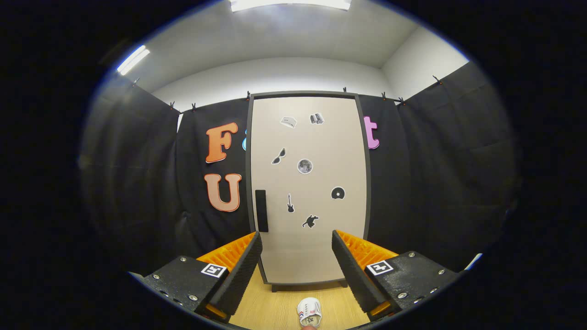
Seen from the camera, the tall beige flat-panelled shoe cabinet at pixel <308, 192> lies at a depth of 42 cm.
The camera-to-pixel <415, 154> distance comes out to 92 cm.
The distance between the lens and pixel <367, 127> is 100 cm.
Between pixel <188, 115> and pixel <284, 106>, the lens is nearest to pixel <284, 106>.
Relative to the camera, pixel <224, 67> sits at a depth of 141 cm.
